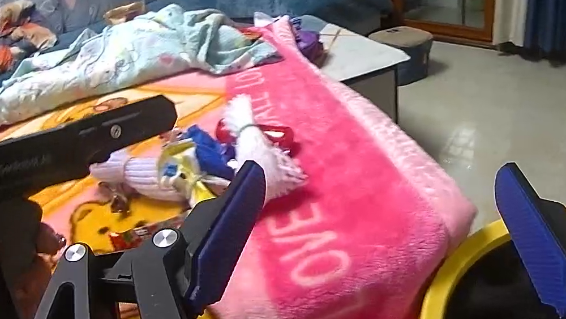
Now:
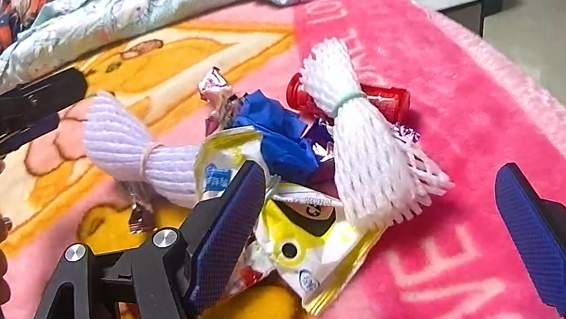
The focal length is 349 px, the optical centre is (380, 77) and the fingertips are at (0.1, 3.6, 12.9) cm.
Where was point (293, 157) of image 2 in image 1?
[213, 159]
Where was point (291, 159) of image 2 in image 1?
[212, 160]
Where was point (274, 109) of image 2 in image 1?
[204, 136]
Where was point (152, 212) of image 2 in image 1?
[126, 201]
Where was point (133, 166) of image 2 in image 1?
[117, 169]
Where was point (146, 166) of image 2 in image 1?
[125, 169]
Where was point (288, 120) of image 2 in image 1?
[213, 143]
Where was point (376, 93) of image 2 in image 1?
[271, 130]
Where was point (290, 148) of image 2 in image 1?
[211, 154]
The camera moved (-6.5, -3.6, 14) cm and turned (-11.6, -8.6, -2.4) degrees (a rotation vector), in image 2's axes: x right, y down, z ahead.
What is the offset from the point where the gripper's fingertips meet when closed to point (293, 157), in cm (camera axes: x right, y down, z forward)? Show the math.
Match in image 1: (213, 159)
Lens distortion: too large to triangulate
Depth ≈ 18.6 cm
Right of the camera ≈ -4.8 cm
Down from the camera ≈ 4.5 cm
Offset = (right, down, depth) - fingertips = (-4.8, 4.5, 18.6) - (0.1, 3.6, 12.9) = (-4.9, 0.9, 5.7) cm
Would closing now pinch that exact spot? no
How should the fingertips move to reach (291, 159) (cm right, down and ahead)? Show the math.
Match in image 1: (212, 160)
Lens distortion: too large to triangulate
Depth ≈ 18.6 cm
Right of the camera ≈ -5.0 cm
Down from the camera ≈ 4.6 cm
Offset = (right, down, depth) - fingertips = (-5.0, 4.6, 18.6) - (0.1, 3.6, 12.9) = (-5.1, 1.0, 5.7) cm
Would closing now pinch that exact spot? no
